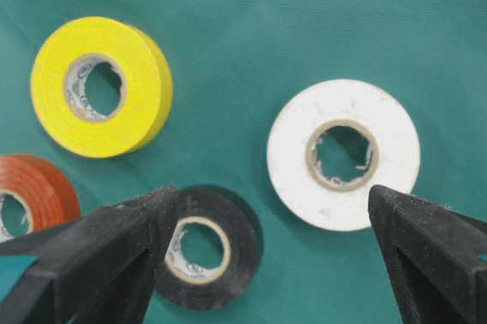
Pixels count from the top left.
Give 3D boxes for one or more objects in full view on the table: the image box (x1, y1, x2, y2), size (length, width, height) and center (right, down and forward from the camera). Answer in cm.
yellow tape roll: [31, 17, 173, 158], [7.6, 7.2, 1.9], [-7.6, -4.0, 30.6] cm

